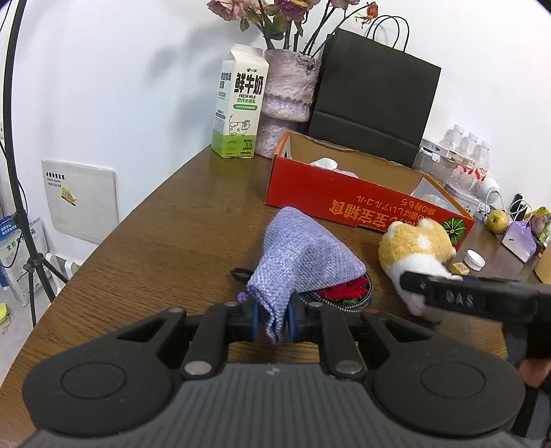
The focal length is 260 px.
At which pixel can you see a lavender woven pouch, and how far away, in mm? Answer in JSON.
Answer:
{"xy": [300, 257], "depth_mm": 145}

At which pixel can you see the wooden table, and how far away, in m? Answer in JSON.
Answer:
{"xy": [165, 241], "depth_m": 0.242}

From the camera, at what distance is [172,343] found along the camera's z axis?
0.240 ft

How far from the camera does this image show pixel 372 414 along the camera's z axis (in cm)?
4.1

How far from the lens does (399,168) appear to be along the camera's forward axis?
504mm

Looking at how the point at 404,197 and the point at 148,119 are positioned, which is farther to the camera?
the point at 148,119

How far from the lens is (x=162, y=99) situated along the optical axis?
586 mm

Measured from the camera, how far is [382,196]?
1.036 ft

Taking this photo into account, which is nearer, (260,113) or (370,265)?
(370,265)

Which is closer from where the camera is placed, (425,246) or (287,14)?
(425,246)

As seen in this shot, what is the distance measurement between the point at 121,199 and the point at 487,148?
1172 millimetres

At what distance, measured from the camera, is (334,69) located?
44.1cm

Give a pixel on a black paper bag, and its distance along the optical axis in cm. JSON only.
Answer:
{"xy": [372, 97], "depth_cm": 46.0}

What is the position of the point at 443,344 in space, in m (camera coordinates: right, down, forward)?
(0.052, 0.035, 0.060)

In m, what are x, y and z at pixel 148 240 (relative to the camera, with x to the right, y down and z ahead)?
(-0.126, 0.011, 0.237)

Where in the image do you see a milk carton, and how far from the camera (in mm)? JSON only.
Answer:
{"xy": [239, 103], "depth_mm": 441}

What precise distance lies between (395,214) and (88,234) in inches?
40.60

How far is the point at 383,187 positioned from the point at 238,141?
0.986ft

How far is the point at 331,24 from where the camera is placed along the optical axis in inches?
18.20

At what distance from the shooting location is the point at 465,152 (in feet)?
1.88

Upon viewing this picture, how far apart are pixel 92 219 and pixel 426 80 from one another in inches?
43.62
